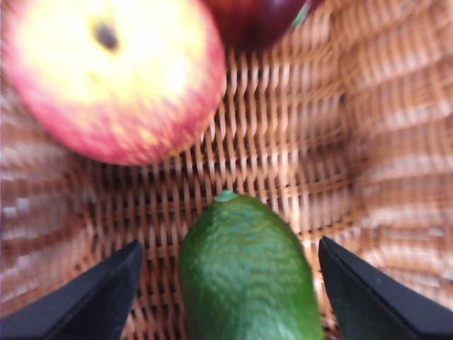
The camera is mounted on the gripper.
> Give me the range from the camera to the red-yellow apple near <114, 78>. Report lengths in centimeters. A rough figure will do.
9 cm
> Which way to the basket near <297, 163> from the tool tip, left or right?
Right
> What is the projected distance from the fingertips to the basket near <297, 163> along the approach direction in centimeters? A rough figure will do.
5 cm
> The red-yellow apple near <114, 78>: left or right of the hand?
Left
> How far from the tips of my gripper is the dark plum near <255, 17> in centimeters? A rough figure will do.
9 cm
> Is the avocado near <244, 277> inside 3.8 cm of the manipulator's finger tips?
Yes
